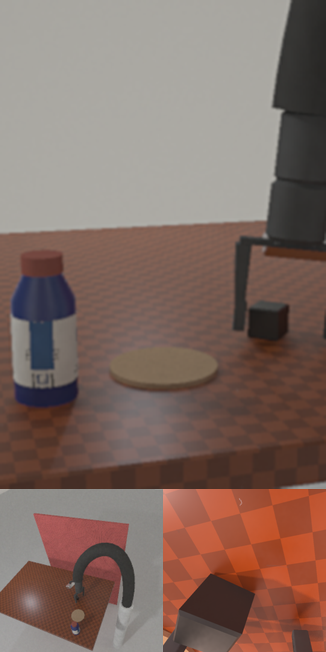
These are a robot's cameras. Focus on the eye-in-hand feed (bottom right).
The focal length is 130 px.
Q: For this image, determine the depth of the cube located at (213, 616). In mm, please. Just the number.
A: 66
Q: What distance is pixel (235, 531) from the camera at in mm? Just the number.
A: 65
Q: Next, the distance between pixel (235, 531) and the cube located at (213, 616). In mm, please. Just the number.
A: 41
